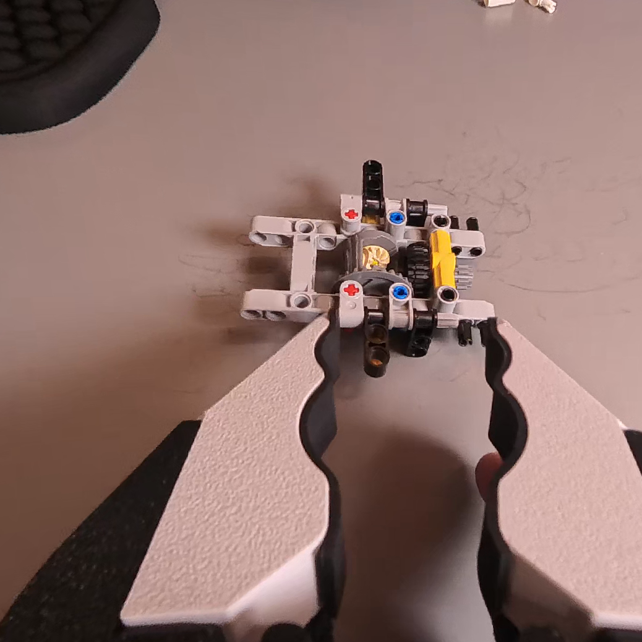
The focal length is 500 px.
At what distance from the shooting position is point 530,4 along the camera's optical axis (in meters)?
0.28

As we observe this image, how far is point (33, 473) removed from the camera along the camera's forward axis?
0.592ft

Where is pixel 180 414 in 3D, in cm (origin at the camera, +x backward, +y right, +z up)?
(-18.2, -4.6, -3.3)

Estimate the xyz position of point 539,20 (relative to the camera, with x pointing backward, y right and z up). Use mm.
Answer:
(-270, 121, 163)

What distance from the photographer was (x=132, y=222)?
0.769 feet

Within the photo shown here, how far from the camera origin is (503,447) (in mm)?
102

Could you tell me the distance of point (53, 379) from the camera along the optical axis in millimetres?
199

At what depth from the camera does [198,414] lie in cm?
18.1

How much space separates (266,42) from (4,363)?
20.3cm

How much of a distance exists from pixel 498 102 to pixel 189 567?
0.805 feet

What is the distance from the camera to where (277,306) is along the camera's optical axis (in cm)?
17.0

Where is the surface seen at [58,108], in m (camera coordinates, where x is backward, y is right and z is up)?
(-0.271, -0.117, 0.096)

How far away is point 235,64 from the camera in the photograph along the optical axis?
0.931 ft

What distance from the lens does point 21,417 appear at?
0.631 ft

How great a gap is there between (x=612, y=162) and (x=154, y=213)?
0.663 feet
